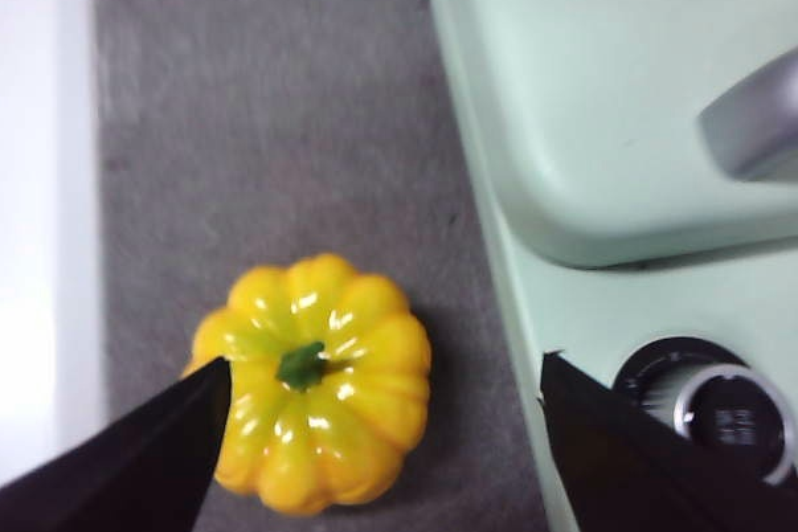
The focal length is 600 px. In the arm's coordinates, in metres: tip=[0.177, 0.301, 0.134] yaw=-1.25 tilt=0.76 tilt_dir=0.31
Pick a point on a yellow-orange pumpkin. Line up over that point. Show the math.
Yellow-orange pumpkin: pixel (315, 380)
Going straight down, the gripper lands at: (383, 405)
Offset right in the picture ≈ -0.020 m
Offset up in the picture ≈ 0.007 m
Picture right, in the arm's axes = (cos(yaw), sin(yaw)) = (cos(-1.25), sin(-1.25)) = (0.315, -0.949)
Picture up, in the arm's axes = (-sin(yaw), cos(yaw)) = (0.949, 0.315)
Move = offset right × picture right + offset up × picture up = -0.020 × (0.315, -0.949) + 0.007 × (0.949, 0.315) = (0.000, 0.021) m
Goal = tip + move = (0.177, 0.301) + (0.000, 0.021) = (0.177, 0.322) m
Length of the move = √(0.000² + 0.021²) = 0.021 m
Lined up before the move (within 0.02 m)? 0.021 ≥ 0.02, so no
